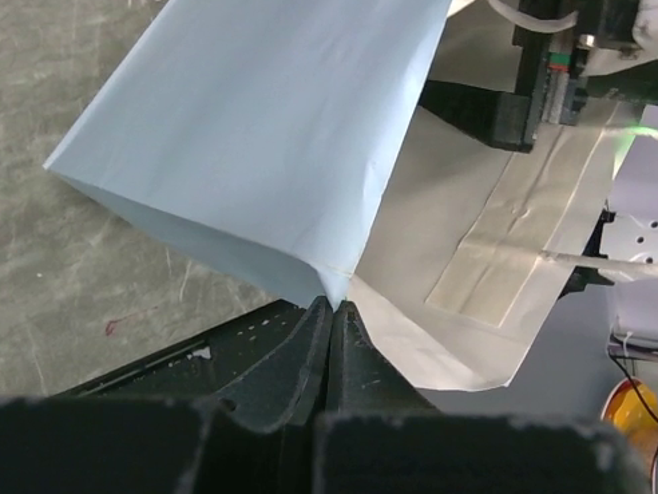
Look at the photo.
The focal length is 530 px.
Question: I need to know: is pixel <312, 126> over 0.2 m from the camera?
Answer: nope

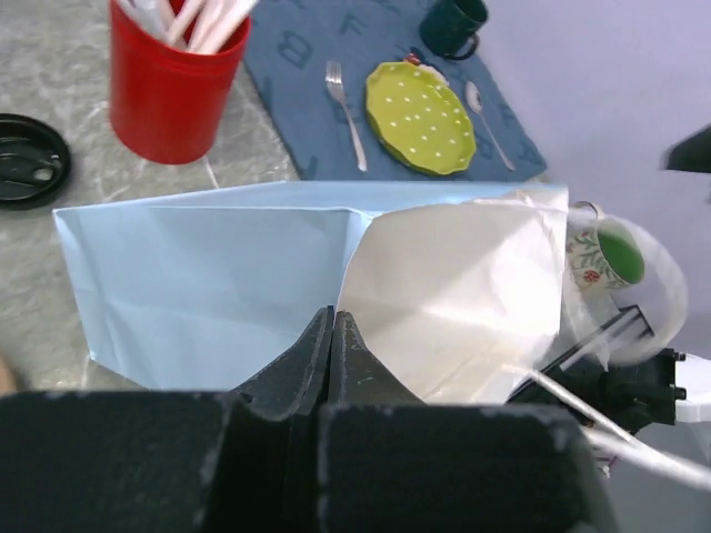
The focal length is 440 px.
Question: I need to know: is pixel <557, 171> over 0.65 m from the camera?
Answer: yep

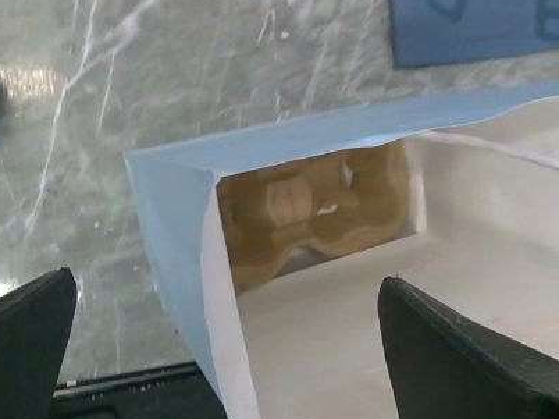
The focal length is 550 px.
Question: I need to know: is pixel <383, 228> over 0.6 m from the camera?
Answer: nope

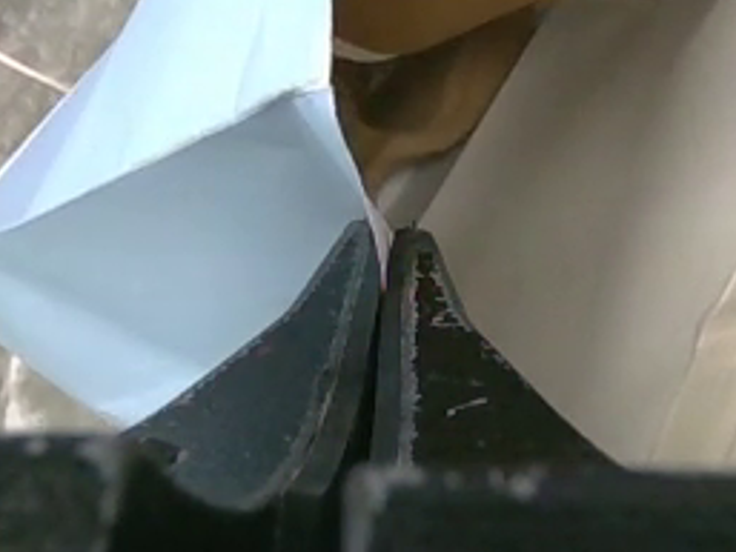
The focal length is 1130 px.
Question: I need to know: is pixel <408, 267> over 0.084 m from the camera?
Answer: yep

